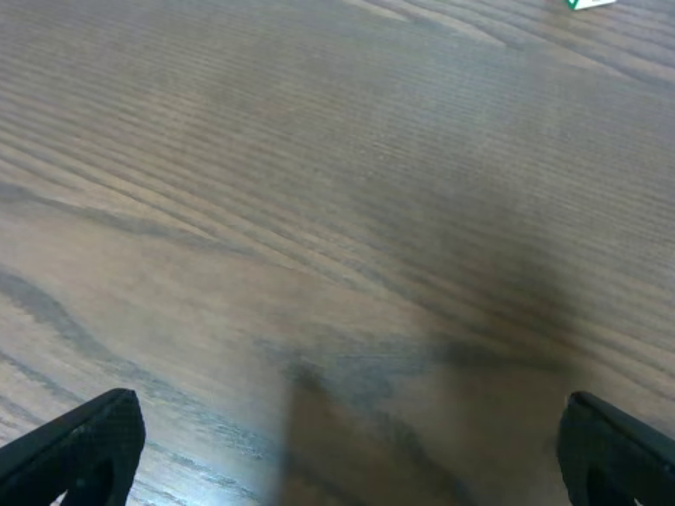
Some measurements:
Measured from the camera, the farther of point <296, 48> and point <641, 432> is point <296, 48>.
Point <211, 166> appears at a camera distance of 0.233 m.
Of point <62, 127> and point <297, 274>, the more distant from the viewpoint is point <62, 127>.
Point <239, 106> is at a depth of 0.251 m.
The z-distance from the camera to point <601, 212> is 0.218 m.
